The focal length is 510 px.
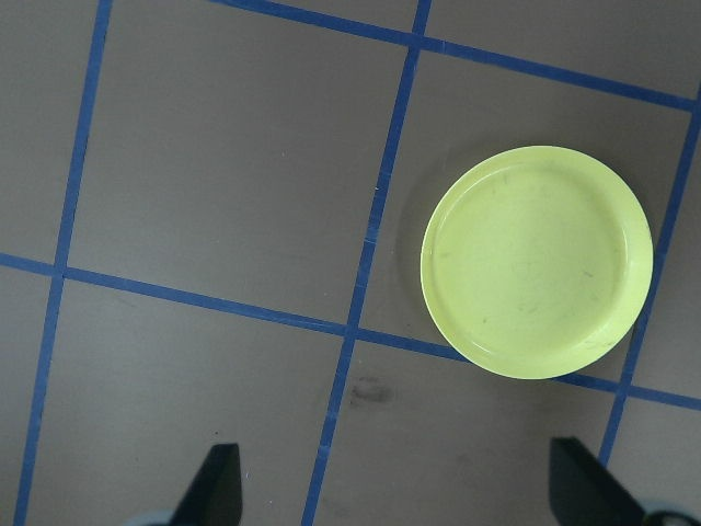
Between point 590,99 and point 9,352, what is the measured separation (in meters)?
0.517

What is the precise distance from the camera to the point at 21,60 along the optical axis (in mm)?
393

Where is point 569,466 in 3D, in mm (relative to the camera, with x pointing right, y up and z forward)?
(56, -53, 132)

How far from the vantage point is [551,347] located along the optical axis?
1.369 feet

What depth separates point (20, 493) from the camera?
1.418 feet

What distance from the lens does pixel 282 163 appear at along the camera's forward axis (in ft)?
1.327

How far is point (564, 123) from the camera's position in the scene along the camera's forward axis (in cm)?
40.4

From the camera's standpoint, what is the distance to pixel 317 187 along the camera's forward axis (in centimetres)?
40.7

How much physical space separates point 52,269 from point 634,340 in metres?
0.485

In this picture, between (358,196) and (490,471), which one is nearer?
(358,196)

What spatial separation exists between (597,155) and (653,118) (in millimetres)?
52

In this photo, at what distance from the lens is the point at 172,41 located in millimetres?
393

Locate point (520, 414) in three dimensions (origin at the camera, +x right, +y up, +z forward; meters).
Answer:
(0.141, -0.129, 0.430)

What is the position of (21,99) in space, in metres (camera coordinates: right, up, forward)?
(-0.263, 0.129, 0.397)

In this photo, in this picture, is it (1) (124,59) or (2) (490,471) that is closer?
(1) (124,59)

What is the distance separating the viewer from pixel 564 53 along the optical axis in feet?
1.305

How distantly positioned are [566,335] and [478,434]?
0.112 m

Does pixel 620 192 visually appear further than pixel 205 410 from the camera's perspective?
No

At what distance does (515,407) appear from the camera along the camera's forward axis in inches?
16.89

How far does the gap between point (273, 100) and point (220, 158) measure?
2.44 inches

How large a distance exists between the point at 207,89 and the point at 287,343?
21.3 cm
